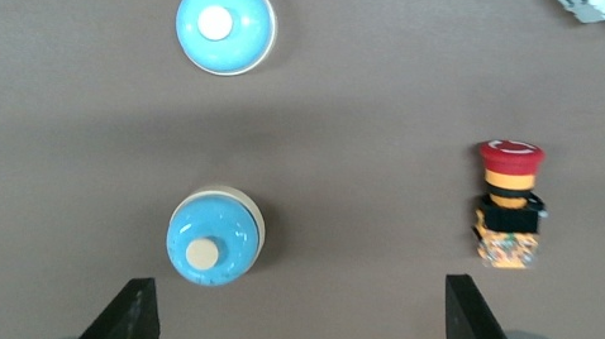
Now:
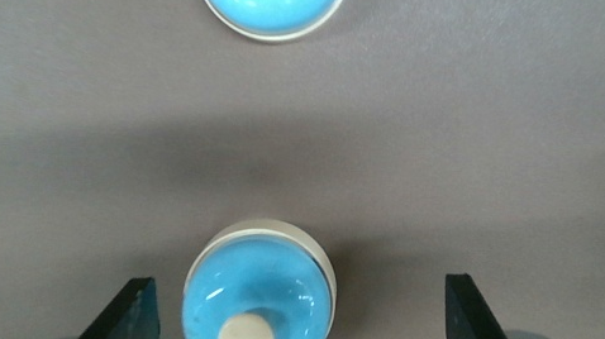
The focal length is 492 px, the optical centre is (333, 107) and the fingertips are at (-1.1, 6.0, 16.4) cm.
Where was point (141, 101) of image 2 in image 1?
[143, 109]
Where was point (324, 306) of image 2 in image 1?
[253, 240]
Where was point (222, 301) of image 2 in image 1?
[189, 232]
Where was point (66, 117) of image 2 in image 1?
[95, 116]
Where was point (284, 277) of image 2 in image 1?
[228, 220]
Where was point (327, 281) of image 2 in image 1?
[256, 226]
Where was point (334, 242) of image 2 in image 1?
[265, 203]
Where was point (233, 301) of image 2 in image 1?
[196, 231]
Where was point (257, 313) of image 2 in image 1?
[209, 238]
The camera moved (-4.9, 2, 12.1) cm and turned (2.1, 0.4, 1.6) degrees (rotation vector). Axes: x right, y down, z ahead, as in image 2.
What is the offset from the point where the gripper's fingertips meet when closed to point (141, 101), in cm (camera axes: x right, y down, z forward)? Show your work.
Match in image 1: (143, 109)
Lens distortion: small
Without the rotation = (143, 109) rotated by (-2.1, -0.4, -1.6) degrees = (139, 132)
Parallax in y = 132 - 101 = 31 px
Pixels from centre = 132 - 107 = 25 px
Depth = (focal length * move down - pixels from centre * move ahead) / parallax = (492 * 2 - 25 * 12.1) / 31 = (984 - 302.5) / 31 = 681.5 / 31 = 22.0 cm
Right of the camera = (x - centre x) * depth / focal length = (141 - 333) * 22.0 / 492 = -8.6 cm
Down from the camera = (y - centre y) * depth / focal length = (101 - 107) * 22.0 / 492 = -0.3 cm
From the fingertips = (right, down, depth) - fingertips = (-8.6, -0.3, 22.0) - (-1.1, 6.0, 16.4) = (-7.5, -6.3, 5.6) cm
Between the fingers? no
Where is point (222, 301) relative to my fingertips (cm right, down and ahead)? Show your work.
Match in image 1: (189, 232)
Lens distortion: small
Without the rotation = (189, 232) rotated by (-2.1, -0.4, -1.6) degrees = (188, 256)
Parallax in y = 256 - 301 = -45 px
Pixels from centre = 256 - 107 = 149 px
Depth = (focal length * move down - pixels from centre * move ahead) / parallax = (492 * 2 - 149 * 12.1) / (-45) = (984 - 1802.9) / (-45) = -818.9 / (-45) = 18.2 cm
Right of the camera = (x - centre x) * depth / focal length = (222 - 333) * 18.2 / 492 = -4.1 cm
Down from the camera = (y - centre y) * depth / focal length = (301 - 107) * 18.2 / 492 = 7.2 cm
From the fingertips = (right, down, depth) - fingertips = (-4.1, 7.2, 18.2) - (-1.1, 6.0, 16.4) = (-3.0, 1.2, 1.8) cm
Between the fingers? no
